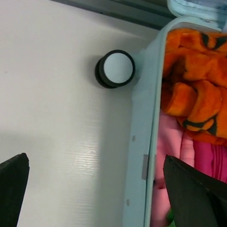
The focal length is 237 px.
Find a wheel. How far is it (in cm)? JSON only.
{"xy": [116, 68], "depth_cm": 35.5}
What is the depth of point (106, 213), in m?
0.386
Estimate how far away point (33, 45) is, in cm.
36.8
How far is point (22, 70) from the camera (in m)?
0.362
